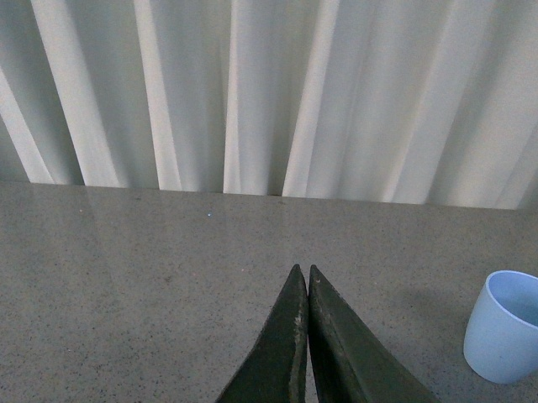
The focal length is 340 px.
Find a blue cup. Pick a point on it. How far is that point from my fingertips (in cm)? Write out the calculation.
Where the fingertips would meet: at (298, 277), depth ≈ 10.2 cm
Blue cup: at (504, 326), depth ≈ 31.0 cm
Ahead = object depth - fingertip depth = 31.0 - 10.2 = 20.8 cm
Right of the fingertips ≈ 21.1 cm
Down from the fingertips ≈ 9.0 cm
Distance = √(ahead² + right² + down²) = √(20.8² + 21.1² + 9.0²) = 31.0 cm
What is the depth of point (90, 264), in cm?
47.7
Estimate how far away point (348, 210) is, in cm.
62.5
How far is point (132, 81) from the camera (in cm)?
58.2
